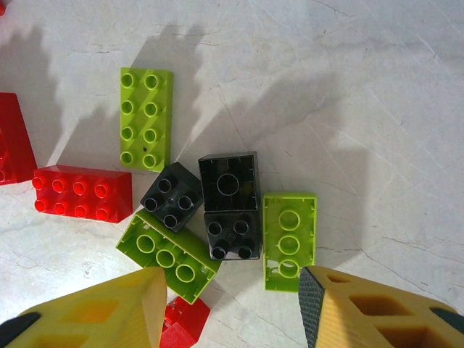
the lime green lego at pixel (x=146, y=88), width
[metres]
0.032
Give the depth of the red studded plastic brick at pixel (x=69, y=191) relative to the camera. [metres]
0.190
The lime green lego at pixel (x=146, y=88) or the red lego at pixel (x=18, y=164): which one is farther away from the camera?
red lego
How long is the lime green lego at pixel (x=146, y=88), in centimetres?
6.2
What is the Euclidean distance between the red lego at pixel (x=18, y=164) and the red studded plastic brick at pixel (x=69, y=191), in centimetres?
4.9
